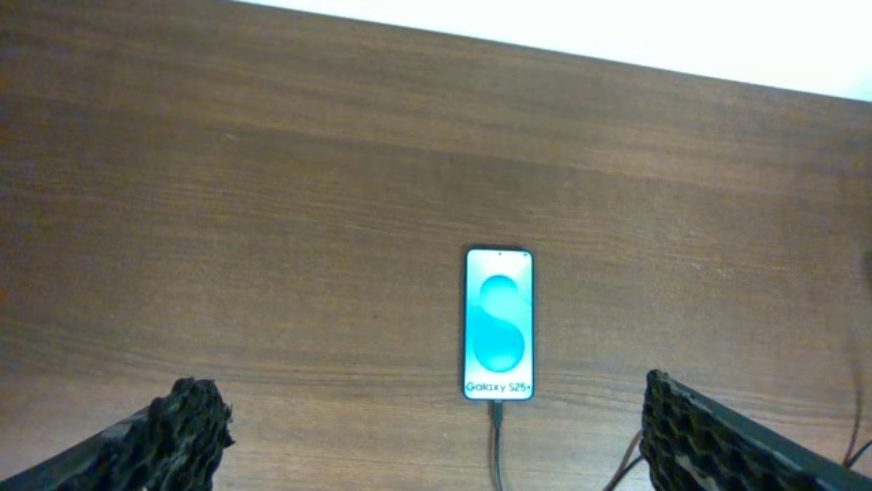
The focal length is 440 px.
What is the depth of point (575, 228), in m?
0.511
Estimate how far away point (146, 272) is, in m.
0.445
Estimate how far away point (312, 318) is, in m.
0.458
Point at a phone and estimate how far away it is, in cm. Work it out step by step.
Position in the image: (497, 285)
Endpoints: (498, 247), (498, 400)
Apparent size = 400 - 247 = 153 px
Actual size ≈ 16.1 cm
Distance = focal length · actual size / apparent size = 440 · 16.1 / 153 = 46.3 cm
